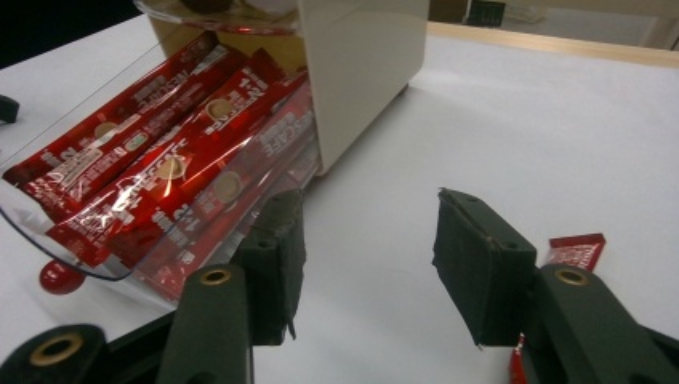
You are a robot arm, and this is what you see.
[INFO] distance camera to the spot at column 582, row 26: 1.767 m
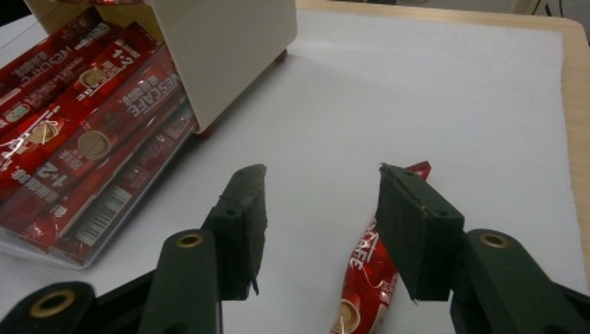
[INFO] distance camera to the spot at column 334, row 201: 0.186 m
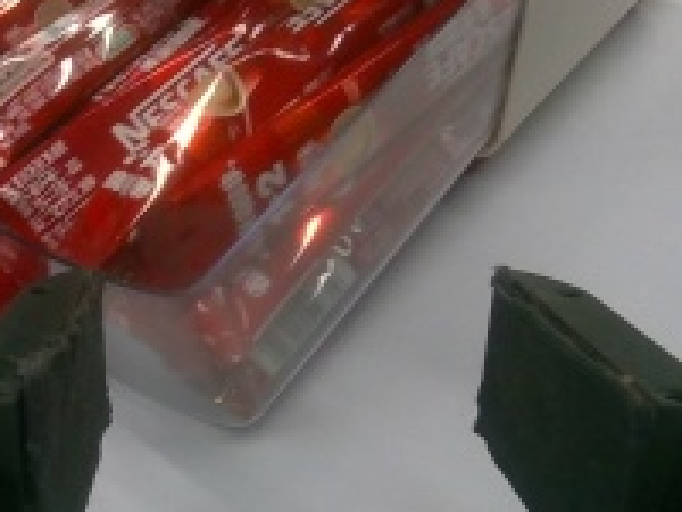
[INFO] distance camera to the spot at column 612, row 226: 0.226 m
